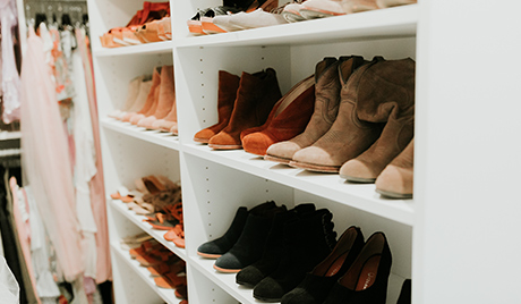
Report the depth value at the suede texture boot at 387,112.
1.18 metres.
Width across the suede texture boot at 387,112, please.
0.10 metres.
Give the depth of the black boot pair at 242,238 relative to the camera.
1.58 metres.
